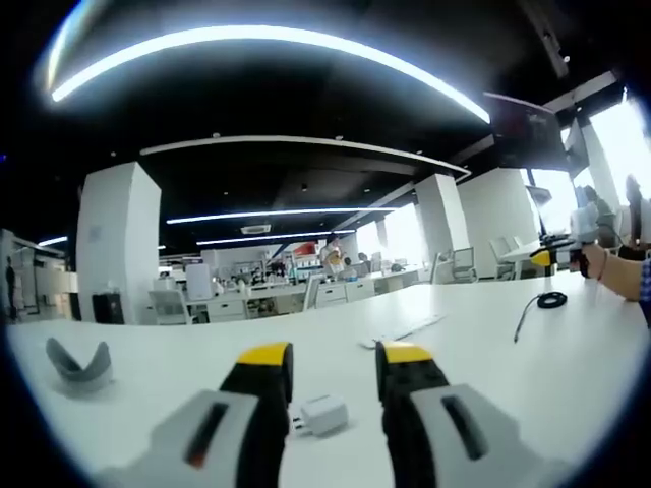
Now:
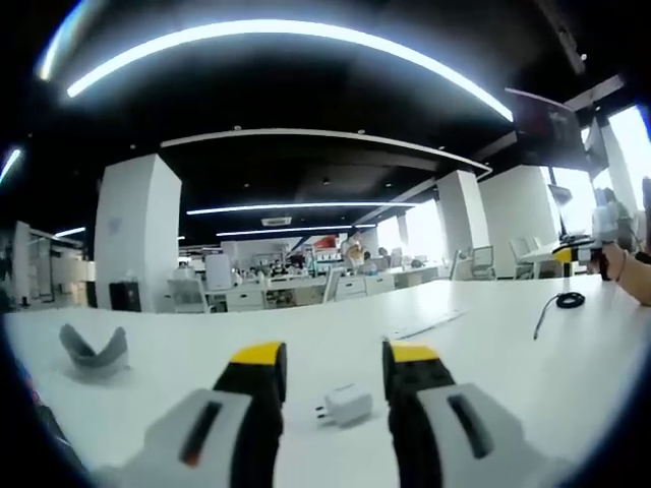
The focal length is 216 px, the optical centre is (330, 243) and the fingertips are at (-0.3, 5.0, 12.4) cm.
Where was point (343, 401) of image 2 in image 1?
[317, 412]
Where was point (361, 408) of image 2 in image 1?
[336, 419]
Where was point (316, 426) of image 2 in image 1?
[296, 436]
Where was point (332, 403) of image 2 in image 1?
[307, 414]
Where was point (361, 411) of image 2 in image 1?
[336, 422]
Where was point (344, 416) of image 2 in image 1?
[319, 427]
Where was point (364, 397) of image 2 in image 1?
[337, 408]
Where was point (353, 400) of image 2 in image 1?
[326, 412]
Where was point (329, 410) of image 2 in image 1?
[305, 421]
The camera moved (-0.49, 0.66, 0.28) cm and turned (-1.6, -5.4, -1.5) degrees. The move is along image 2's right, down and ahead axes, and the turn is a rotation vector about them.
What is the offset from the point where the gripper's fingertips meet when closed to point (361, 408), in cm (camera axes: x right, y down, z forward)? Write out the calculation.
Match in image 1: (336, 419)
Lens distortion: too large to triangulate
Depth ≈ 18.9 cm
Right of the camera ≈ 3.5 cm
Down from the camera ≈ 18.6 cm
Offset = (right, down, depth) - fingertips = (3.5, 18.6, 18.9) - (-0.3, 5.0, 12.4) = (3.8, 13.6, 6.5) cm
Between the fingers? no
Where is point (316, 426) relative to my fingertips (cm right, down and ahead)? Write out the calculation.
Match in image 1: (296, 436)
Lens distortion: too large to triangulate
Depth ≈ 17.5 cm
Right of the camera ≈ -1.5 cm
Down from the camera ≈ 20.4 cm
Offset = (right, down, depth) - fingertips = (-1.5, 20.4, 17.5) - (-0.3, 5.0, 12.4) = (-1.2, 15.4, 5.1) cm
Between the fingers? no
